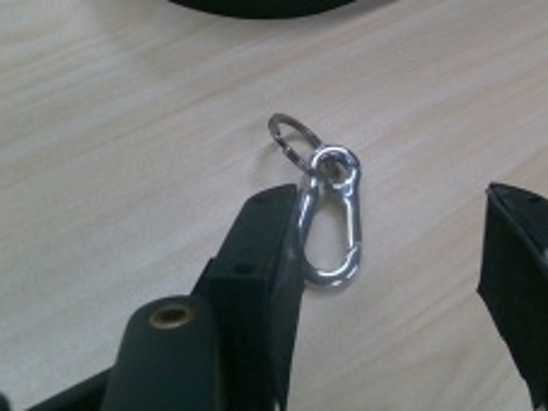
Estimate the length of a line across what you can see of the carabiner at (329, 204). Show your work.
True size ≈ 4.8 cm
Edges: (329, 146), (329, 286)
Apparent size = 286 − 146 = 140 px
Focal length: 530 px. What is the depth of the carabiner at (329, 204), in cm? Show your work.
Distance from the camera = focal length × true size ÷ apparent size = 530 × 4.8 ÷ 140 = 18.2 cm
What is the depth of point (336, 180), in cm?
18.2
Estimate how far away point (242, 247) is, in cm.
8.2
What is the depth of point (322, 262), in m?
0.170
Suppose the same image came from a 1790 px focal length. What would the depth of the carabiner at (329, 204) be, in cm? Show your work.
Distance from the camera = focal length × true size ÷ apparent size = 1790 × 4.8 ÷ 140 = 61.4 cm
